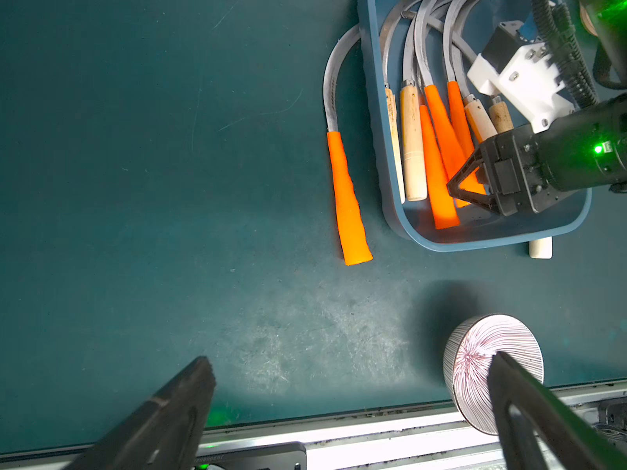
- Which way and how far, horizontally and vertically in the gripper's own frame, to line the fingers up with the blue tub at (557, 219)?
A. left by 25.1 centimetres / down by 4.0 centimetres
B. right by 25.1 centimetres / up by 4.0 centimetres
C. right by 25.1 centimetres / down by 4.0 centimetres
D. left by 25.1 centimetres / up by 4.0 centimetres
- C
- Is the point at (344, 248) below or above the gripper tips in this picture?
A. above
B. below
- A
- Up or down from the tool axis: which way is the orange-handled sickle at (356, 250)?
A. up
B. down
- B
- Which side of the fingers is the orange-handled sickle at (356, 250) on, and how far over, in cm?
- right by 1.6 centimetres
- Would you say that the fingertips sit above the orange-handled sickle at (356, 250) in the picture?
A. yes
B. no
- B
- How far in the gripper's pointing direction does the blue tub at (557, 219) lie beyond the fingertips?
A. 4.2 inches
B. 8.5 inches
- B
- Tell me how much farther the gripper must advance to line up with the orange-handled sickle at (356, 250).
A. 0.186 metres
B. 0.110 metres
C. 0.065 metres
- A
